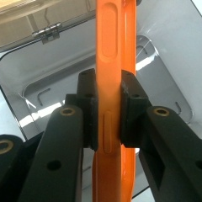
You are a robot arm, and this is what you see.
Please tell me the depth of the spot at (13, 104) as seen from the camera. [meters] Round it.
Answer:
0.25 metres
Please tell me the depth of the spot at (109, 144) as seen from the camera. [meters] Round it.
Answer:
0.09 metres
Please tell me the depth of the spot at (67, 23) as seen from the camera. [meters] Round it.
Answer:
0.18 metres
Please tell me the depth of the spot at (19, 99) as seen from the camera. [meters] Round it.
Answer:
0.25 metres
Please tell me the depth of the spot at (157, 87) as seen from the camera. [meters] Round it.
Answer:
0.29 metres
